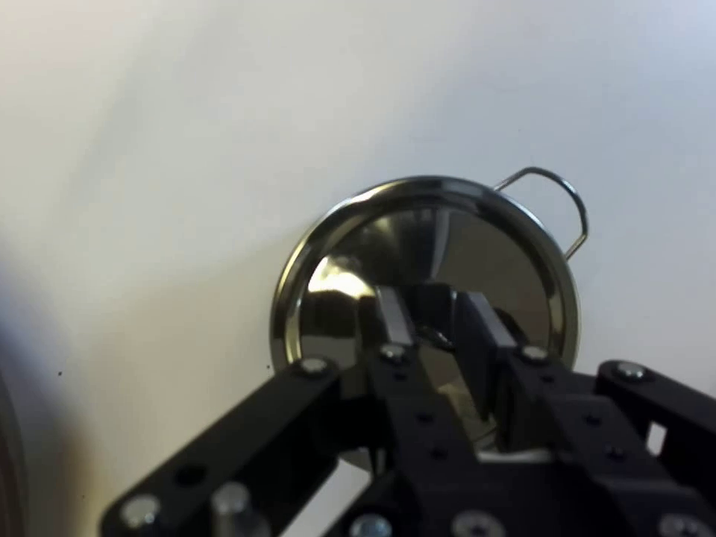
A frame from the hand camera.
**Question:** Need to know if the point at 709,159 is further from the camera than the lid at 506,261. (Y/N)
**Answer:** Y

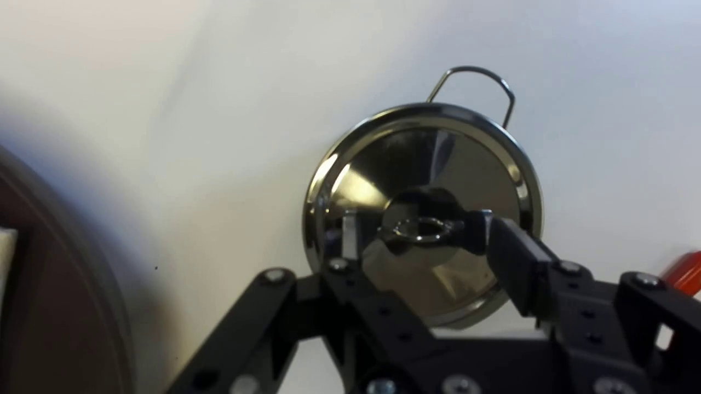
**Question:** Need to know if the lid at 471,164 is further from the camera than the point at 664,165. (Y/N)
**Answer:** N

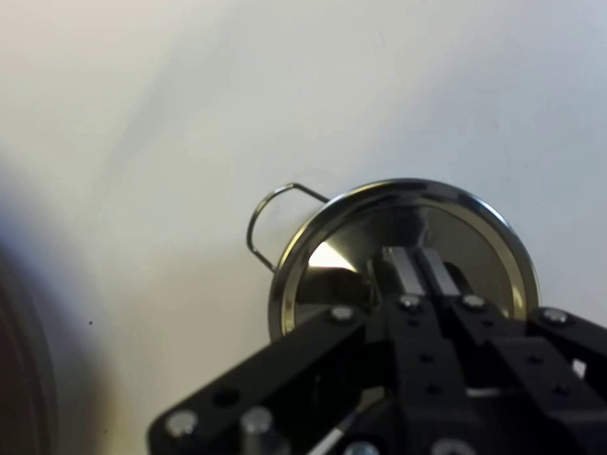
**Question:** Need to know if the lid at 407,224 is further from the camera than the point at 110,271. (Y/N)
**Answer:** N

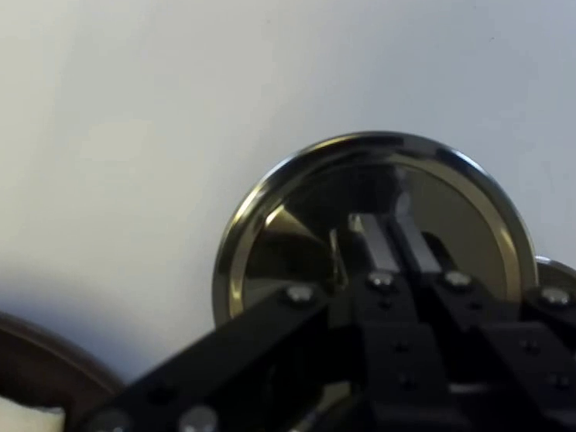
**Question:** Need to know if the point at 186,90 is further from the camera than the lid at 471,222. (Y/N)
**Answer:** Y

